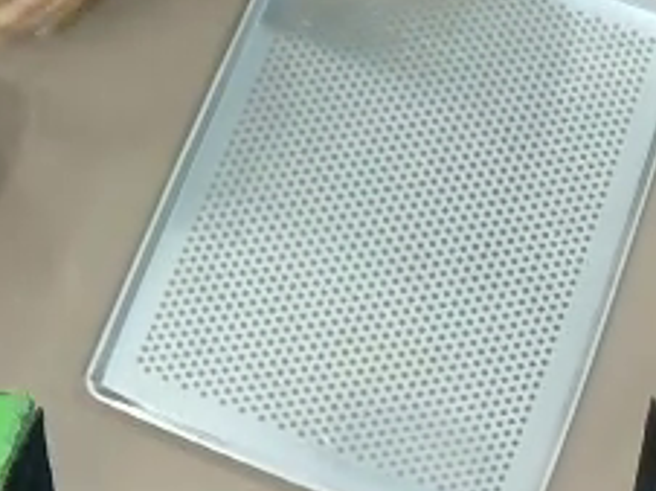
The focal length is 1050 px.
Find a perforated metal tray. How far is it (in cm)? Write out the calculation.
Position in the image: (367, 294)
Edges: (193, 133), (611, 290)
Size in pixels = √((611 − 193)² + (290 − 133)²) = 447 px
Physical size ≈ 30.6 cm
Distance = focal length × physical size ÷ size in pixels = 1050 × 30.6 ÷ 447 = 71.9 cm
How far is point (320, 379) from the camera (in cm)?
68.0
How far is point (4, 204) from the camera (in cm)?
71.9
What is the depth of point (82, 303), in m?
0.70
